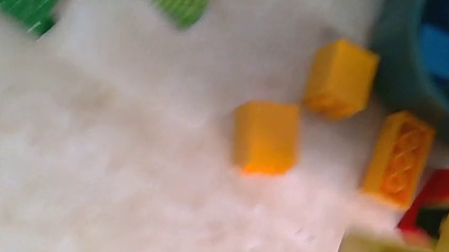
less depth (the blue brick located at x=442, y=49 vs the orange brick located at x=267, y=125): The orange brick.
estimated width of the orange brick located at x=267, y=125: 4 cm.
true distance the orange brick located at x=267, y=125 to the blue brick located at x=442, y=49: 15 cm.
